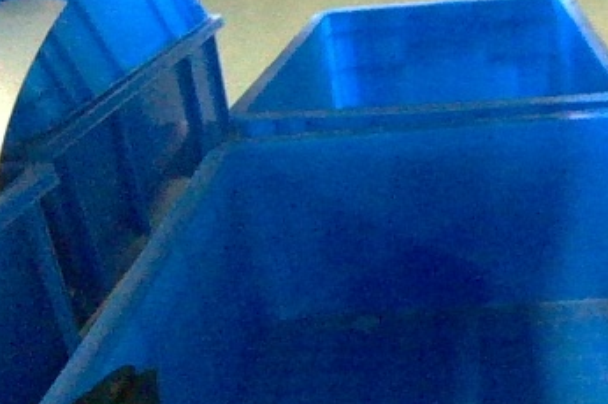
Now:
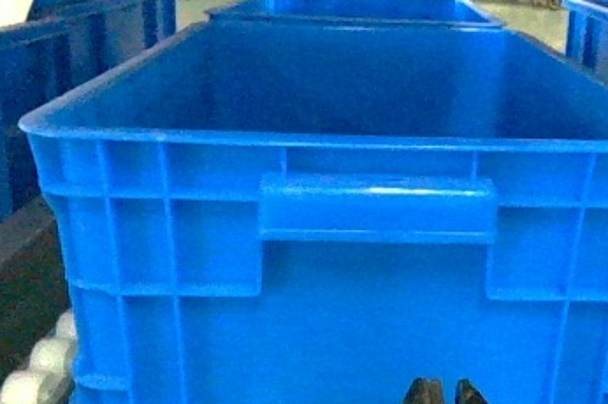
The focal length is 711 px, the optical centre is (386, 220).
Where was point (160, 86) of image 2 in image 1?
[146, 342]
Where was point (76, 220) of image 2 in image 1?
out of view
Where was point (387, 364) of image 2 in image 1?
out of view
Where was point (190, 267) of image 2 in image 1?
out of view
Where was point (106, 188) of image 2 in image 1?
out of view
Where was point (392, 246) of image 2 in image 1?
out of view
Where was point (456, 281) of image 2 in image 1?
out of view
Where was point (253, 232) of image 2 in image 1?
out of view
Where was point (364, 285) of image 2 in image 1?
out of view
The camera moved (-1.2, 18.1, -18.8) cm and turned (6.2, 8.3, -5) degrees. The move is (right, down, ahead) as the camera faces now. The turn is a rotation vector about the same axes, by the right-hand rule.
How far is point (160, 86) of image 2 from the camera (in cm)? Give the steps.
Same point in image 1: (146, 342)
Lens distortion: small
Without the rotation = (146, 342) rotated by (-6.2, -8.3, 5) degrees = (2, 405)
Parallax in y = 405 - 86 = 319 px
Pixels from centre = 405 - 220 = 185 px
Depth = (focal length × move down - pixels from centre × move ahead) / parallax = (711 × 18.1 - 185 × (-18.8)) / 319 = (12869.1 - (-3478)) / 319 = 16347.1 / 319 = 51.2 cm
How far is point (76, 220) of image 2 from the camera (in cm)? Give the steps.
Same point in image 1: out of view, so can't triangulate
Depth by eye ≈ 32.1 cm
